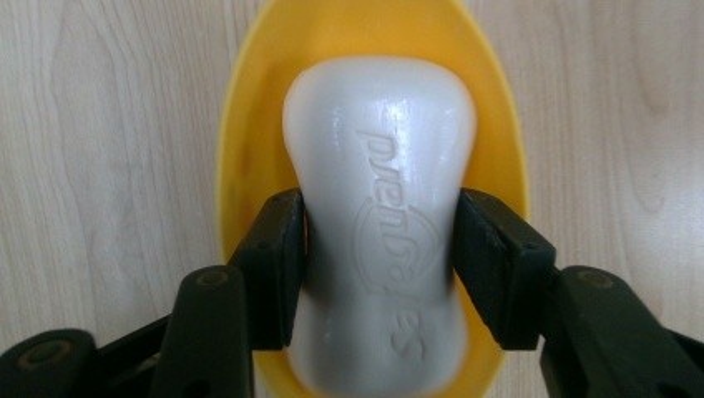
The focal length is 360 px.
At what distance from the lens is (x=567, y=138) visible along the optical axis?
14.8 centimetres

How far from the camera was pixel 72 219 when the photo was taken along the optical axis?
13.5 centimetres

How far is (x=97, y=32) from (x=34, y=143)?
0.154 feet

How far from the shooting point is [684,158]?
6.04 inches

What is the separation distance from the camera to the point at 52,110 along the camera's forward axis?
13.1 centimetres

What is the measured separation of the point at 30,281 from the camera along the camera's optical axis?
0.445 feet

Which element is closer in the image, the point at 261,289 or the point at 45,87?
the point at 261,289

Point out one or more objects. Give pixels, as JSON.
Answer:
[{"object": "yellow oval dish", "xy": [248, 125]}, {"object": "white soap bar", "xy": [381, 141]}]

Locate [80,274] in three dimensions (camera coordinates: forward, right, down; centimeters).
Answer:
(13.7, -10.4, 2.9)

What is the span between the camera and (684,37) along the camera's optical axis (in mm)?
149

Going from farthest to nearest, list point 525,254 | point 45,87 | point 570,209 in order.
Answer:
point 570,209 > point 45,87 > point 525,254

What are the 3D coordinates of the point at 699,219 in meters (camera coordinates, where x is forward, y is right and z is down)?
(0.157, 0.152, 0.009)

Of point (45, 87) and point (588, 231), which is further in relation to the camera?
point (588, 231)

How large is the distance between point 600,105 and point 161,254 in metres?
0.186

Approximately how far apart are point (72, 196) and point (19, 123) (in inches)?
1.23

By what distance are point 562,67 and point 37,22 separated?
0.651ft

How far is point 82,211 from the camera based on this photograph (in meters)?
0.135

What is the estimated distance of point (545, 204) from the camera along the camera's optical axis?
0.150m
